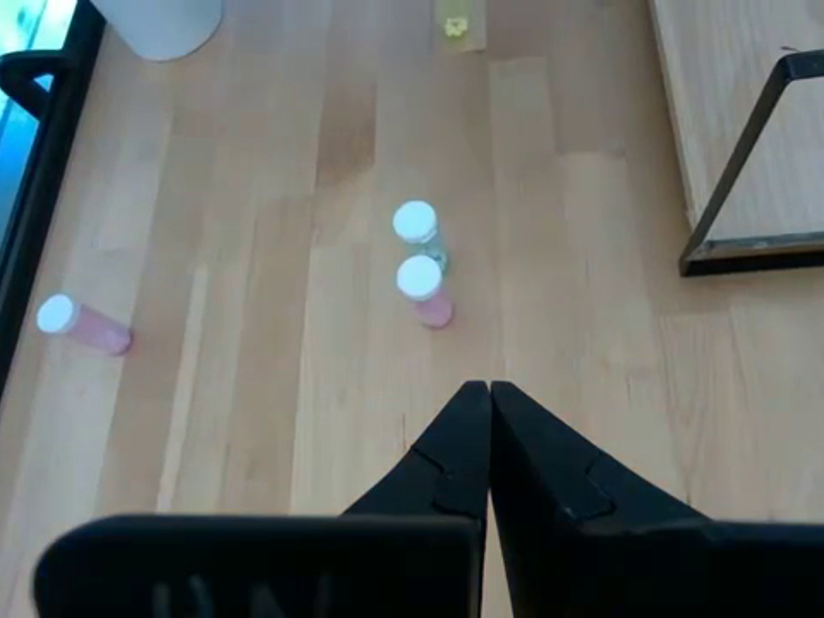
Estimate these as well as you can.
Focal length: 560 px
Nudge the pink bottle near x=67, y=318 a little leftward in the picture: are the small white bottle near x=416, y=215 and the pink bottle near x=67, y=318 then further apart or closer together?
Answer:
further apart
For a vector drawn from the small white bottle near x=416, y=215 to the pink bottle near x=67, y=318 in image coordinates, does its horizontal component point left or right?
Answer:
left
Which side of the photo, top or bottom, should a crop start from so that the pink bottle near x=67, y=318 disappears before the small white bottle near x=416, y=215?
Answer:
bottom
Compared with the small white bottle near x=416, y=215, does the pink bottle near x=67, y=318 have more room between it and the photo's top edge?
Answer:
yes
